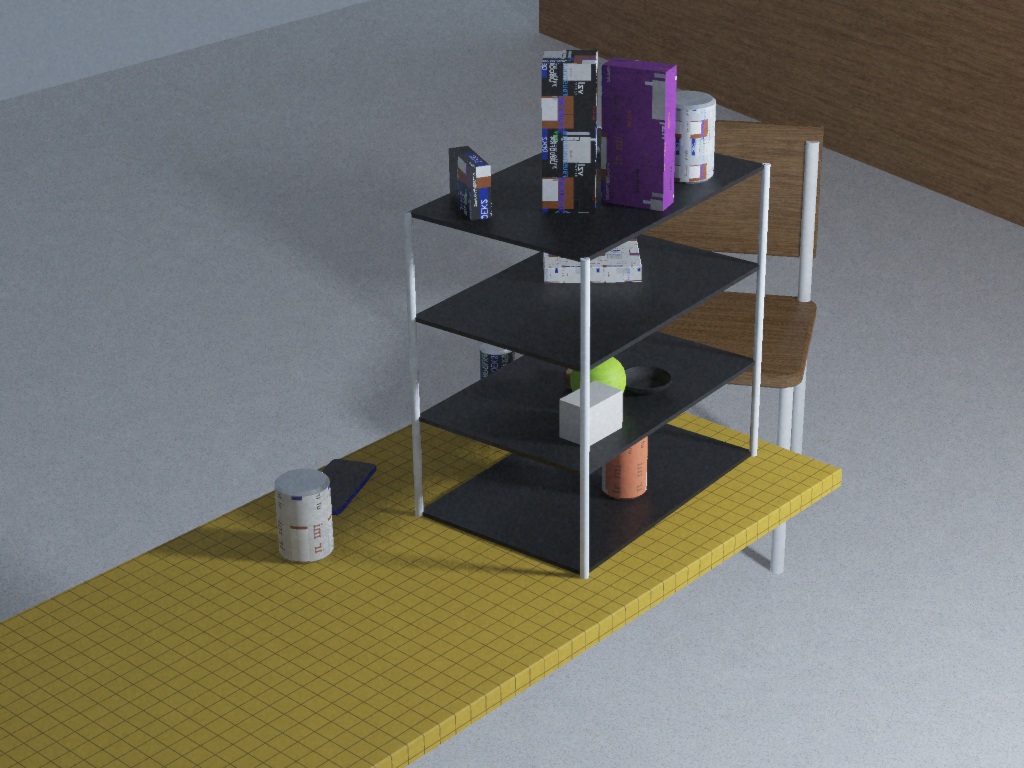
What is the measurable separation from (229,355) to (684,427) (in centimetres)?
236.9

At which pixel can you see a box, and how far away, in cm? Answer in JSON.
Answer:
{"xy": [569, 131], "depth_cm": 247.0}

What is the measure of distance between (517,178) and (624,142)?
0.20 m

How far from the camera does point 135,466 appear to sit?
4543mm

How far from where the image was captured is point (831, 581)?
4037 millimetres

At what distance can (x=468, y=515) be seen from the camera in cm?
270.9

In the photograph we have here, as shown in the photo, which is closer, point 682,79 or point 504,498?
point 504,498

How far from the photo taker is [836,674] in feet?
12.23

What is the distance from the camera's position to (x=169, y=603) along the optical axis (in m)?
2.52

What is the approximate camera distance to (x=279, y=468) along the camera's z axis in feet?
14.84

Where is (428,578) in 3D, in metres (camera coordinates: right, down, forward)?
(-0.111, 0.258, 2.570)

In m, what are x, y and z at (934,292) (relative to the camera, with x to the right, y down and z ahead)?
(1.181, -0.256, 5.419)

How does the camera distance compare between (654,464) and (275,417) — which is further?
(275,417)

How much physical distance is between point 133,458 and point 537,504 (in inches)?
81.31

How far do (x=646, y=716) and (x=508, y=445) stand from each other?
1.20 metres

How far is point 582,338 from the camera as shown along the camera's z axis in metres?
2.42

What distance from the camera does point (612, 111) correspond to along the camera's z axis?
2.49m

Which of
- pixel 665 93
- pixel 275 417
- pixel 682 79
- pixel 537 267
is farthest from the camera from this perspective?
pixel 682 79
